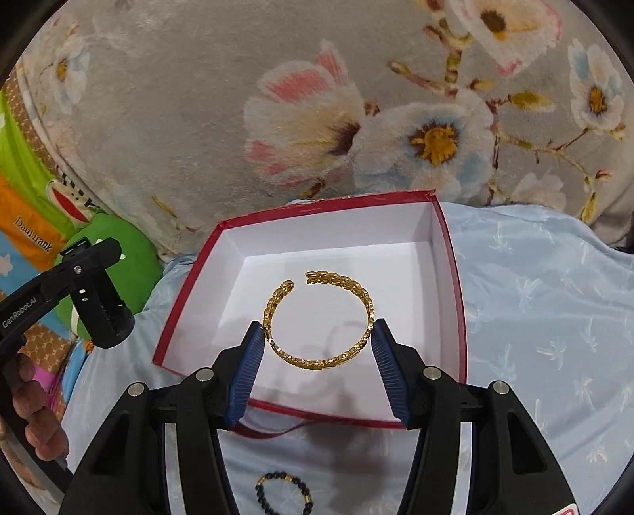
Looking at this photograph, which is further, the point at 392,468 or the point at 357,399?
the point at 357,399

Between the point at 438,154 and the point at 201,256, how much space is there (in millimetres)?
364

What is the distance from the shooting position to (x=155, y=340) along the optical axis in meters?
0.373

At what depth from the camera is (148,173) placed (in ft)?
1.096

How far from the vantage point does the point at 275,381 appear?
272mm

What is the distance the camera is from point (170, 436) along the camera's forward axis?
22.7 cm

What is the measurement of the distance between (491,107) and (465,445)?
38.0cm

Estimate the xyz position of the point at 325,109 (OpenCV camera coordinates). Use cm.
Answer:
(0.7, -18.6, 25.0)

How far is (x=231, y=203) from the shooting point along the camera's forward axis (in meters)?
0.399

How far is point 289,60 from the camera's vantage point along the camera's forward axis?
7.73 inches

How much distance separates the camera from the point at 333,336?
286 mm

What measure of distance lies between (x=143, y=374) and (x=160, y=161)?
14.50 inches

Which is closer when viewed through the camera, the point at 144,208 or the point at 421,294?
the point at 421,294

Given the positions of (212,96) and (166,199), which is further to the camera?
(166,199)

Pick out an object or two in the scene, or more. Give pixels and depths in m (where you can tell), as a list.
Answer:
- black bead bracelet (283, 491)
- gold leaf-pattern bangle (317, 364)
- box (189, 293): 0.307 m

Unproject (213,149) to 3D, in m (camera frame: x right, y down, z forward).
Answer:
(-0.153, -0.169, 0.305)

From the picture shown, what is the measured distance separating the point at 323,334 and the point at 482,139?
33.3 centimetres

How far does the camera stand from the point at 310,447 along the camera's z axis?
0.205 metres
